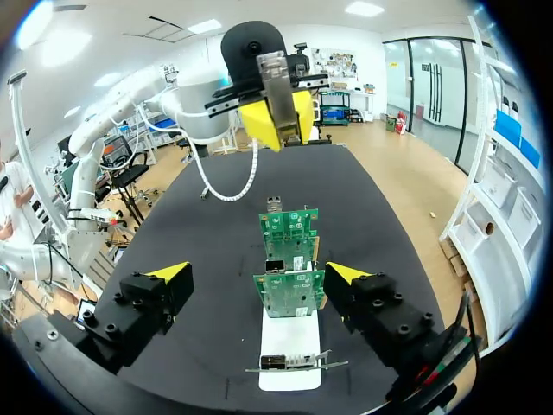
Input: Not the pixel distance, the real one: how far is the point at (293, 296) from the point at (197, 275) in centimetres?
Output: 22.1
Input: From the point at (376, 291), how far is the point at (320, 332) in centimetres?
Output: 20.1
Input: Of the point at (142, 143) and the point at (320, 332), which lies nearer to the camera?
Output: point at (320, 332)
Input: How far from the camera would you say the point at (385, 80) is in centimetres?
Output: 285.9
Input: What's the distance from my viewpoint to the point at (376, 291) in centimetres?
Output: 6.2
Input: Depth check: which is nearer the camera, the point at (197, 275) or the point at (152, 162)?
Output: point at (197, 275)
